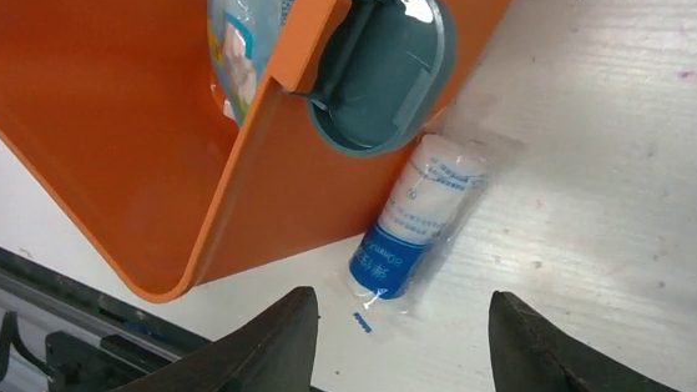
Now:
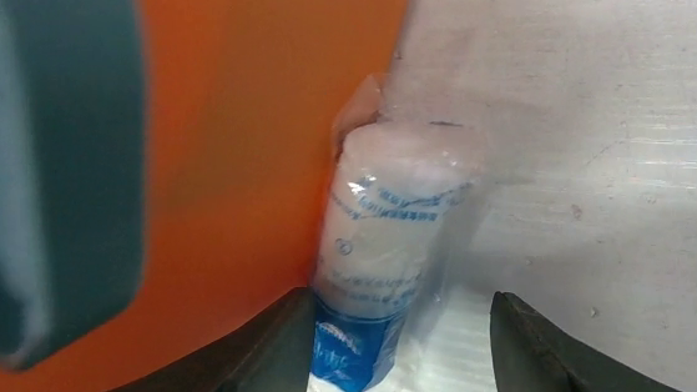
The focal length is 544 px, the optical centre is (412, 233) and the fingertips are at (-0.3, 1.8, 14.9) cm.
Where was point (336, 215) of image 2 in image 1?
[411, 174]
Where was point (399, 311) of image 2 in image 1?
[429, 243]
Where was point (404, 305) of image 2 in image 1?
[432, 240]
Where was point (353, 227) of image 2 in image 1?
[419, 183]
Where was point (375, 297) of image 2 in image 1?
[419, 230]
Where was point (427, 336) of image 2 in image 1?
[435, 273]
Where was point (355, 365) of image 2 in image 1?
[392, 276]
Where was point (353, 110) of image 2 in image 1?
[428, 123]
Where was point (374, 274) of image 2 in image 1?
[422, 215]
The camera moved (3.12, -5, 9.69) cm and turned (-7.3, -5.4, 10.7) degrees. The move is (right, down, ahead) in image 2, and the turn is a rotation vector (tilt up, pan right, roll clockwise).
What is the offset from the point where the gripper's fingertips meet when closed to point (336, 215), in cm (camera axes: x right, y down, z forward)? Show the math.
In image 1: (411, 174)
Lens distortion: small
With the camera's turn undone = (411, 174) rotated by (7.3, 5.4, -10.7) degrees = (445, 99)
Shift in y = 99 - 215 = -116 px
Pixels from centre = 99 - 233 = -134 px
Depth = (focal length * move down - pixels from centre * move ahead) / shift = (544 * (-5) - (-134) * 9.69) / (-116) = (-2720 - (-1298.46)) / (-116) = -1421.54 / (-116) = 12.3 cm
Right of the camera = (x - centre x) * depth / focal length = (336 - 412) * 12.3 / 544 = -1.7 cm
Down from the camera = (y - centre y) * depth / focal length = (215 - 233) * 12.3 / 544 = -0.4 cm
From the fingertips = (right, down, depth) - fingertips = (-1.7, -0.4, 12.3) - (-0.3, 1.8, 14.9) = (-1.4, -2.2, -2.6) cm
Between the fingers? no
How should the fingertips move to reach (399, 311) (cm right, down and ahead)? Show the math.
In image 1: (429, 243)
Lens distortion: small
With the camera's turn undone = (429, 243) rotated by (7.3, 5.4, -10.7) degrees = (476, 165)
Shift in y = 165 - 311 = -146 px
Pixels from centre = 165 - 233 = -68 px
Depth = (focal length * move down - pixels from centre * move ahead) / shift = (544 * (-5) - (-68) * 9.69) / (-146) = (-2720 - (-658.92)) / (-146) = -2061.08 / (-146) = 14.1 cm
Right of the camera = (x - centre x) * depth / focal length = (399 - 412) * 14.1 / 544 = -0.3 cm
Down from the camera = (y - centre y) * depth / focal length = (311 - 233) * 14.1 / 544 = 2.0 cm
From the fingertips = (right, down, depth) - fingertips = (-0.3, 2.0, 14.1) - (-0.3, 1.8, 14.9) = (0.0, 0.2, -0.8) cm
Between the fingers? yes
